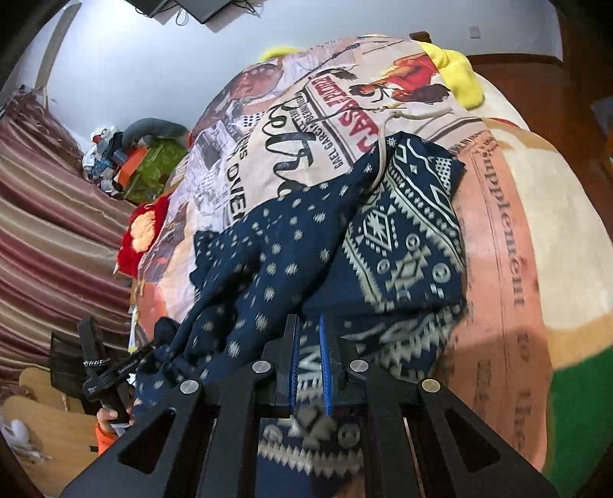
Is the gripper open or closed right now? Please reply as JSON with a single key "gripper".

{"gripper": "open"}

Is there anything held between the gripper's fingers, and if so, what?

No, nothing appears to be held between the gripper's fingers.

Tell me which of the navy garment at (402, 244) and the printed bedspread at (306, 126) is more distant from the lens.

the printed bedspread

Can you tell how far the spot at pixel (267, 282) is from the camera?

205 mm

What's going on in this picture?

A black gripper with blue-edged fingers is in front of a patterned navy garment lying on a bed with a printed cover, while a hand holds another black device at the left.

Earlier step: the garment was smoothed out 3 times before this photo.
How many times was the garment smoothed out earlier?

3 times

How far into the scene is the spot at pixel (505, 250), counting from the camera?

126 mm

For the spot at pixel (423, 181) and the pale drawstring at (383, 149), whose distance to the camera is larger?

the pale drawstring at (383, 149)

